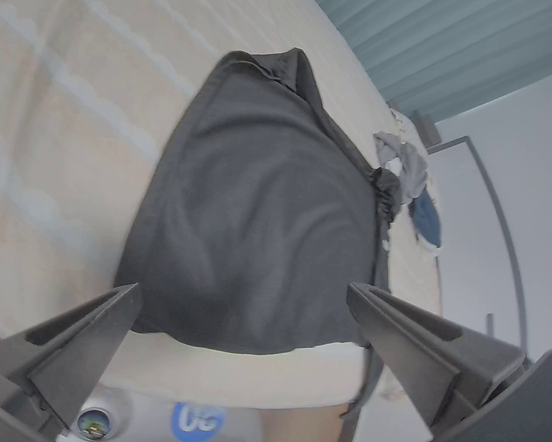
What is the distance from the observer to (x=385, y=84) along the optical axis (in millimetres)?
1396

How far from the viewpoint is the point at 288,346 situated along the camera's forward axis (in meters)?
0.198

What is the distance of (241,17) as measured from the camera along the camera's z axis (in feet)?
0.829

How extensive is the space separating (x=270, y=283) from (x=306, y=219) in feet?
0.305

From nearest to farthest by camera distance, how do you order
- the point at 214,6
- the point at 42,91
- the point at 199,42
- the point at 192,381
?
1. the point at 42,91
2. the point at 192,381
3. the point at 199,42
4. the point at 214,6

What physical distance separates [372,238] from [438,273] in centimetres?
101.8

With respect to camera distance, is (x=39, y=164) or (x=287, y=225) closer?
(x=39, y=164)

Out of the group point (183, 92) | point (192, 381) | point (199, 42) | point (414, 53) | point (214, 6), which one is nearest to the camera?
point (192, 381)

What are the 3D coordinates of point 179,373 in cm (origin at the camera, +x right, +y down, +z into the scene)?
(-5.9, 10.4, 12.8)

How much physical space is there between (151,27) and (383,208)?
517 millimetres

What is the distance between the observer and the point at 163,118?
0.144 m

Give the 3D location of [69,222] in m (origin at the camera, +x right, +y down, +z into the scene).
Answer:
(-0.112, 0.006, 0.093)

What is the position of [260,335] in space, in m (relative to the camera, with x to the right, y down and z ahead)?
(-0.011, 0.092, 0.174)

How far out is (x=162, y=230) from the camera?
12.9cm

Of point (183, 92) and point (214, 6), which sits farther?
point (214, 6)

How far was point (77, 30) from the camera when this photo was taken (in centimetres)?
8.7

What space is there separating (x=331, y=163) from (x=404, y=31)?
59.00 inches

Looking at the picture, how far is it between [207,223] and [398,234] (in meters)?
0.602

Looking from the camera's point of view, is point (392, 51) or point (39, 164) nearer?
point (39, 164)

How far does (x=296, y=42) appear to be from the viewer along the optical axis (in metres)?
0.384

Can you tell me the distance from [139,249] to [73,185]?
0.179 ft

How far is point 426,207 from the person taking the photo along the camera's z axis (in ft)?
2.538

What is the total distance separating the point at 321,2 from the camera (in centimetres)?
98.7
